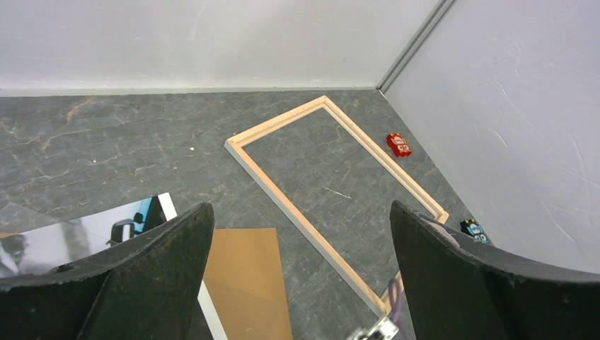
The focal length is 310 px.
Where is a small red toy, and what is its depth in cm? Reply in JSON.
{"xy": [396, 142], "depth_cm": 82.4}
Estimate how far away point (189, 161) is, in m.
0.564
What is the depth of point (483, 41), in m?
0.750
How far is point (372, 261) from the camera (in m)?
0.594
